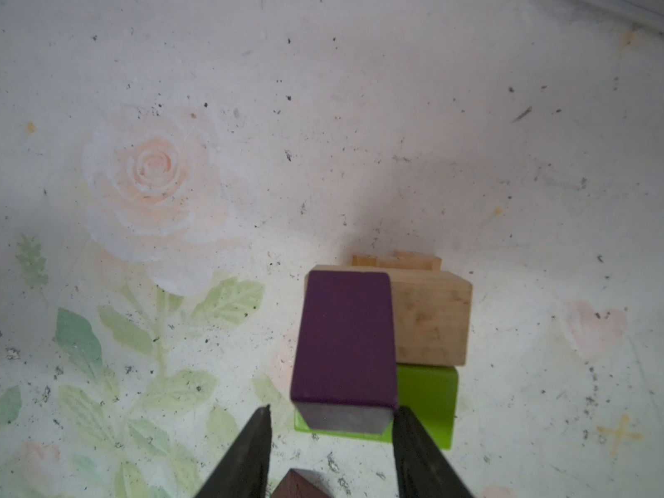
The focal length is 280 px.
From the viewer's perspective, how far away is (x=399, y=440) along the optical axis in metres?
0.08

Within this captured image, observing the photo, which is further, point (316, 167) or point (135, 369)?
point (135, 369)

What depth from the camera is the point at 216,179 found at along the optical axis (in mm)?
177

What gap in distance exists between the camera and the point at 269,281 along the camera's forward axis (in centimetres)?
17.9

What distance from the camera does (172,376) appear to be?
0.624 feet

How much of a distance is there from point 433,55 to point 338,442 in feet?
0.75

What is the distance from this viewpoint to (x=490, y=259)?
0.17 metres

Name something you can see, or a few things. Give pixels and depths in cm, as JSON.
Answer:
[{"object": "top purple block", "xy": [346, 336], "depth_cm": 8.4}]

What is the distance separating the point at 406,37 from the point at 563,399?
0.725 ft

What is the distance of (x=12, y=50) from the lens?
182 millimetres

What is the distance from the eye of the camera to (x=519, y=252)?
163 millimetres

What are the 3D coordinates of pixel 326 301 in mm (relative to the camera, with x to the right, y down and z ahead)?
(-2, 17, 92)

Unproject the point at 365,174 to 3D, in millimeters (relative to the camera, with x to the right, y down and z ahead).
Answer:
(20, -40, 168)

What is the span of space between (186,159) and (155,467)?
0.679 feet

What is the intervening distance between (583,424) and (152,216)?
0.978 feet

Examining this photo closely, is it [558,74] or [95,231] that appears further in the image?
[95,231]

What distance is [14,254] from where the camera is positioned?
0.19 m
